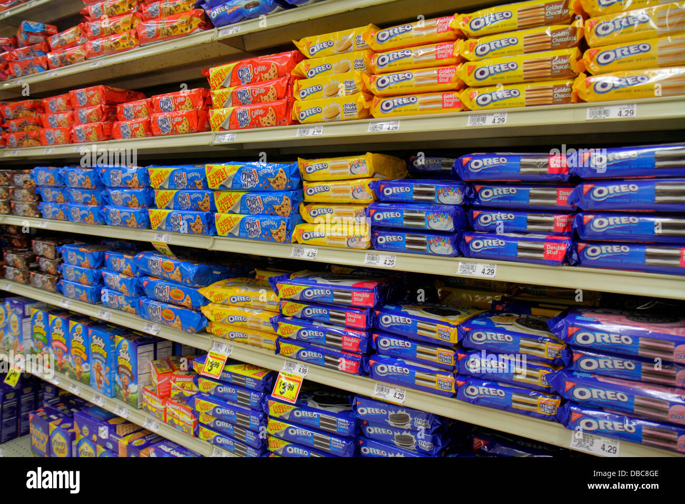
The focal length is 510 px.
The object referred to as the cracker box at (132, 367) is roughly 202 mm long.
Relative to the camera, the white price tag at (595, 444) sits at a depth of 838 mm.
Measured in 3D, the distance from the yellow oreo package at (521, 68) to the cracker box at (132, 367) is 1314 mm.
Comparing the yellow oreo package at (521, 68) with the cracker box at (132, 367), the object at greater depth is the cracker box.
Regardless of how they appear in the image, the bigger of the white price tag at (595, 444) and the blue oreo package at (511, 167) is the blue oreo package.
